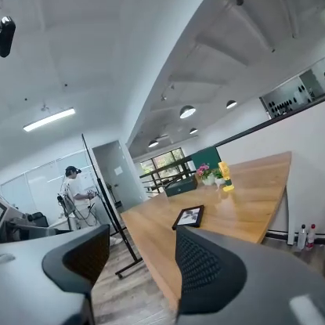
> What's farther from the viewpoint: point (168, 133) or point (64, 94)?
point (168, 133)
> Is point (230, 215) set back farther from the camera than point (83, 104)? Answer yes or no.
no
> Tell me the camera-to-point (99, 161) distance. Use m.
3.81
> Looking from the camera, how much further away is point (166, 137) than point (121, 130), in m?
2.89
